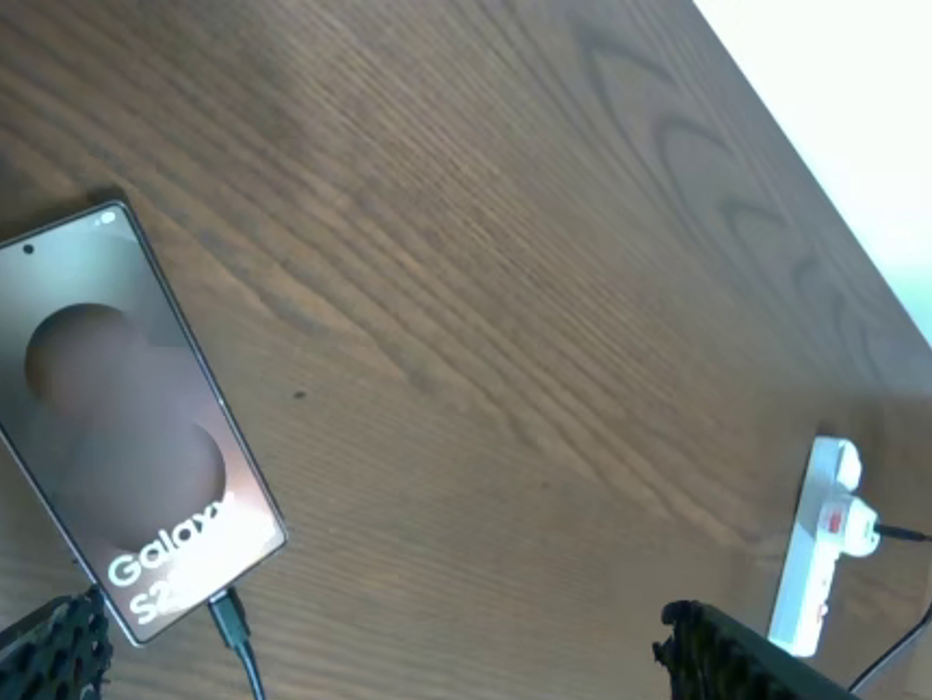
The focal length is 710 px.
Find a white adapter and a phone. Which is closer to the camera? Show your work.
White adapter: at (835, 519), depth ≈ 63.8 cm
Phone: at (55, 315), depth ≈ 25.4 cm
Comparison: 25.4 < 63.8
Closer to the camera: phone
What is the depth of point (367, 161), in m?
0.34
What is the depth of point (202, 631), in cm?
30.8
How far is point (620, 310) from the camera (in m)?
0.48
